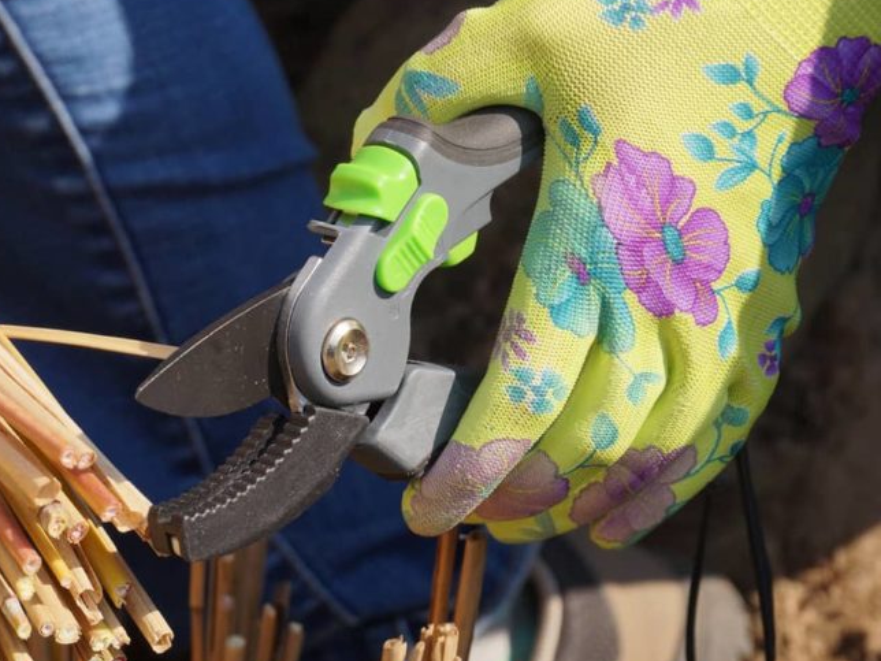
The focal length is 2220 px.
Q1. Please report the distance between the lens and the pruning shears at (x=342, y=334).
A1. 589 mm.

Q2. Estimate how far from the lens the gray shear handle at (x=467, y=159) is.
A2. 615 mm.

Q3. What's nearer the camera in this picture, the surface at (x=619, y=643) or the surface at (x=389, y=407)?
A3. The surface at (x=389, y=407).

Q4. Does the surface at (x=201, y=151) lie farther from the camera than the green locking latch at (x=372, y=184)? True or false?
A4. True.

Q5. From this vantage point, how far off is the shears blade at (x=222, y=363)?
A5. 584 mm.

